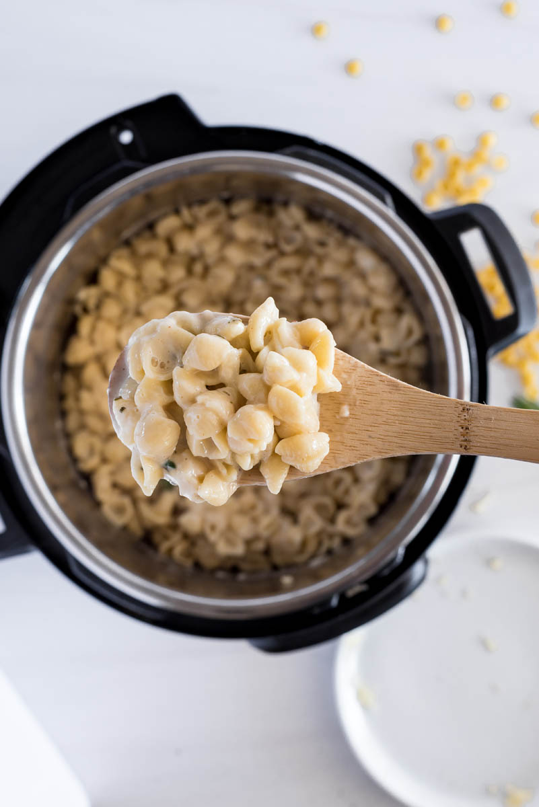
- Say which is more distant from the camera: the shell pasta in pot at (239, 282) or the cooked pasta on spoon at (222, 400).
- the shell pasta in pot
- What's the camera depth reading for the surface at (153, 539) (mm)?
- ~607 mm
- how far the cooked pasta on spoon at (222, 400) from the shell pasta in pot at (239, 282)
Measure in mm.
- ~176 mm
